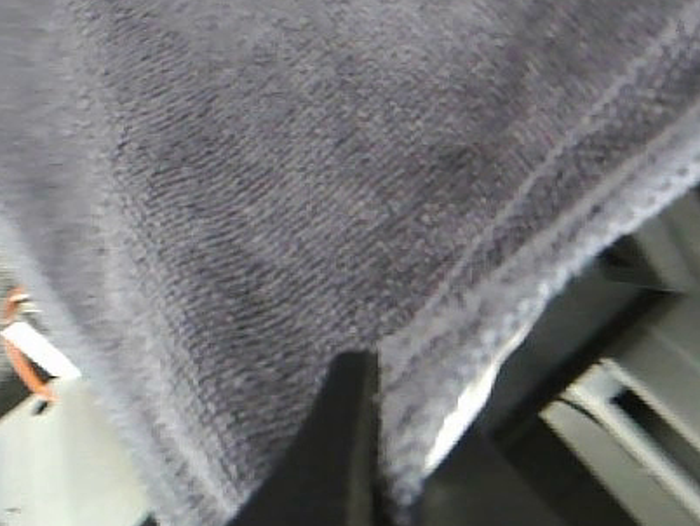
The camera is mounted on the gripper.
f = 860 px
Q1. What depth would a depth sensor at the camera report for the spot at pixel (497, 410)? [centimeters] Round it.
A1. 37

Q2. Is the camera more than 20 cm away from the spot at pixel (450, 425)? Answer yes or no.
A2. no

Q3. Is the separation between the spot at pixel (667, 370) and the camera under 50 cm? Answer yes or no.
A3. yes

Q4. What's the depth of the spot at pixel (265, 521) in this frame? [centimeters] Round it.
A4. 8

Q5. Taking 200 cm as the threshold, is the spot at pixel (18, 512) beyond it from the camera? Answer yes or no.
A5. no

